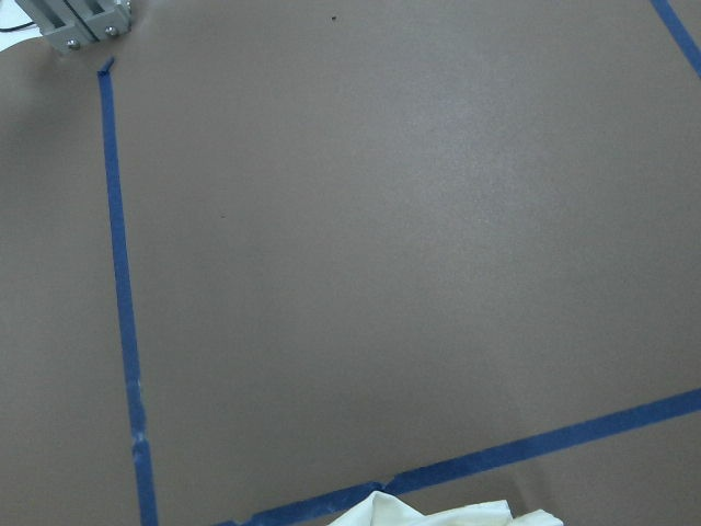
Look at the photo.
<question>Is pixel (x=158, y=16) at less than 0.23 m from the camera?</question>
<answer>no</answer>
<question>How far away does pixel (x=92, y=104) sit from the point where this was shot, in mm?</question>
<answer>392 mm</answer>
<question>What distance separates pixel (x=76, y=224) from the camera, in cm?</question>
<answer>35.6 cm</answer>
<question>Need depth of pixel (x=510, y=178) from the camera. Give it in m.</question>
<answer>0.317 m</answer>
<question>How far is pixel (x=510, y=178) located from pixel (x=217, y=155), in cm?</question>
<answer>20.0 cm</answer>
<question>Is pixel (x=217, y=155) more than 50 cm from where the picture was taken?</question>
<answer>no</answer>
